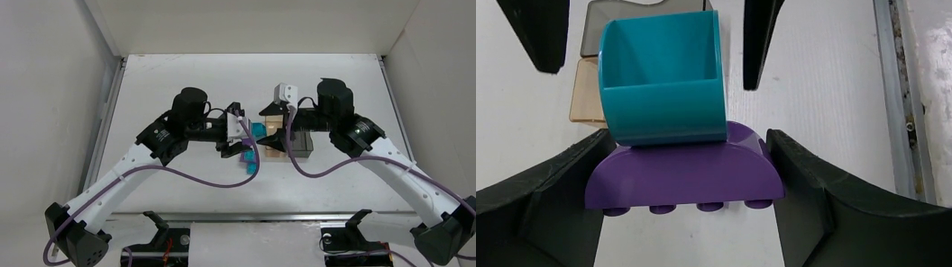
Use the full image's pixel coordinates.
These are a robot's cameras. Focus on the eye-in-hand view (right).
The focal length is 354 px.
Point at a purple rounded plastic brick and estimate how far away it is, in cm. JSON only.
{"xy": [687, 179], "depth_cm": 10.6}
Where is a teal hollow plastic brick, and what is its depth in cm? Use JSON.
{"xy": [659, 89], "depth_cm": 8.8}
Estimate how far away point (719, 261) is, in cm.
38.1
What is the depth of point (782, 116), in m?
0.406
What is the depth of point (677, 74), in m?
0.101
